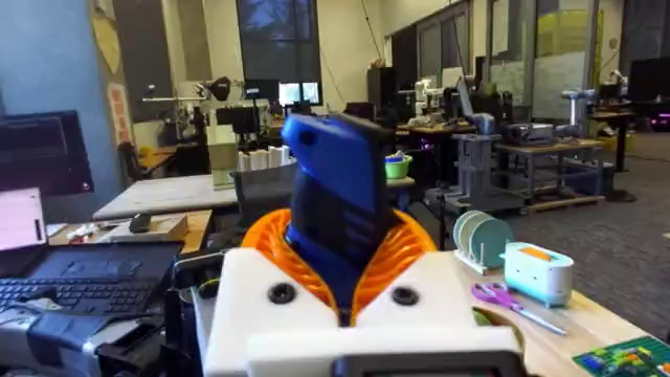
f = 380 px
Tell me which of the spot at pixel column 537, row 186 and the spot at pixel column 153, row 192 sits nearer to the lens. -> spot at pixel column 153, row 192
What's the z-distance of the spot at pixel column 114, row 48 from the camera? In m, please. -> 3.00
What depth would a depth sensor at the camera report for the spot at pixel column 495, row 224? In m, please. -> 0.83
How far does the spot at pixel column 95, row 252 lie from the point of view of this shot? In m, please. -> 1.07
